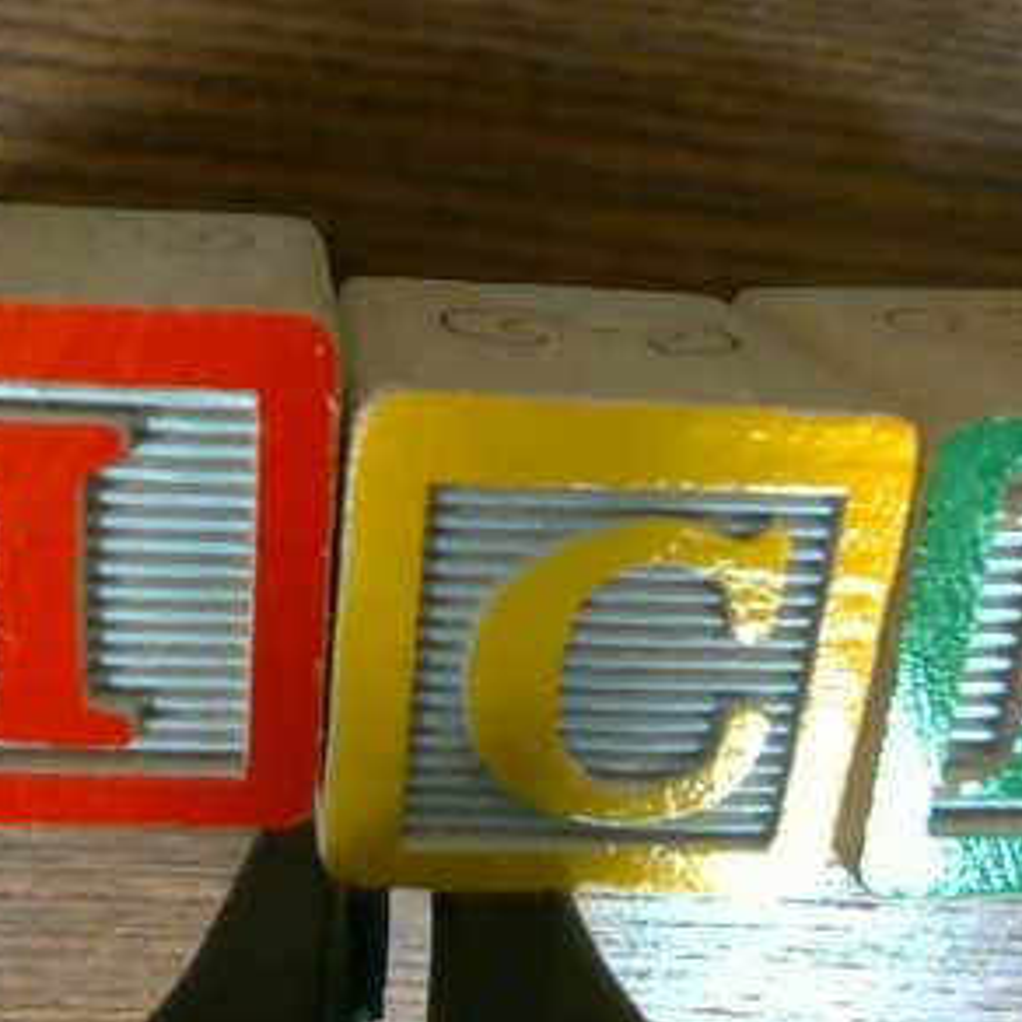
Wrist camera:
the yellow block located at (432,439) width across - 29 millimeters
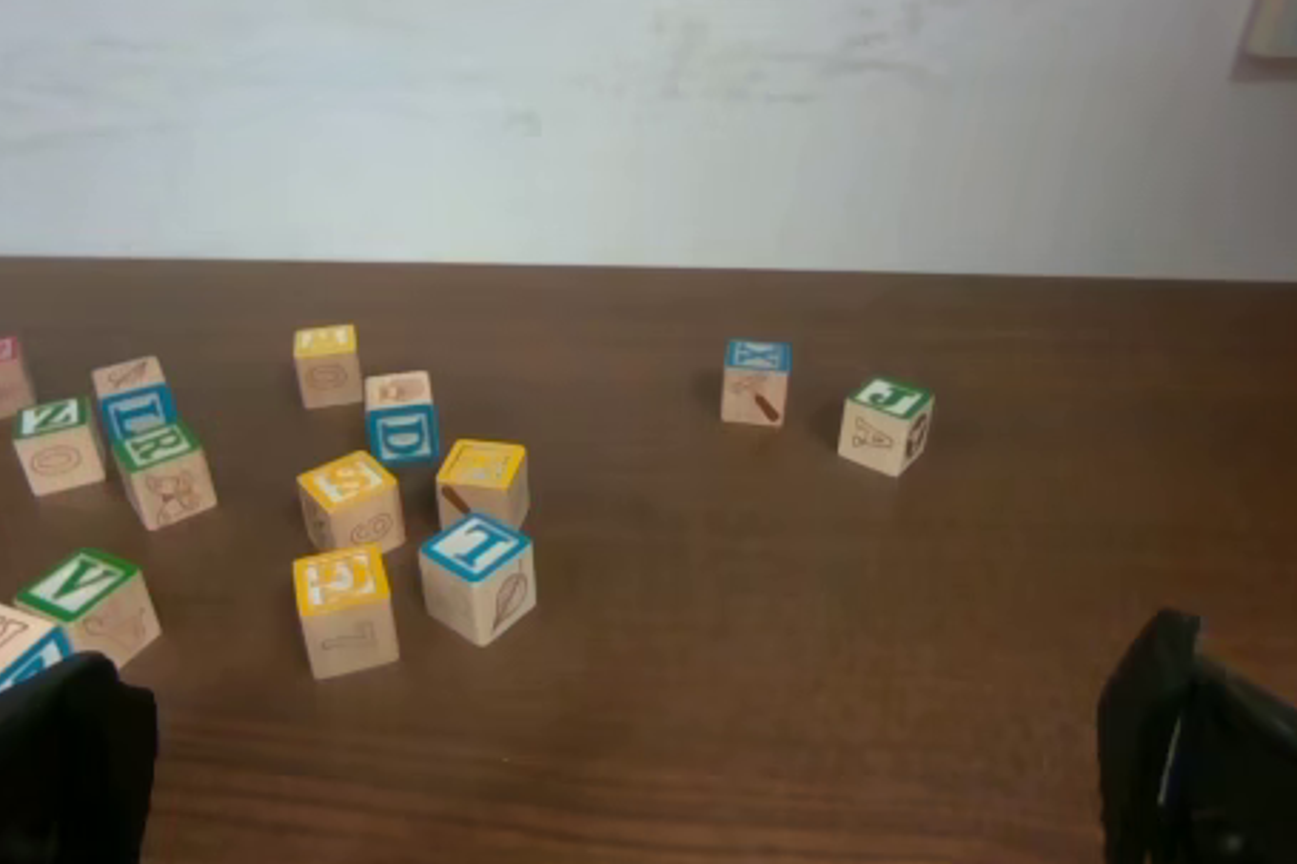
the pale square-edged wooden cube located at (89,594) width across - 42 millimeters
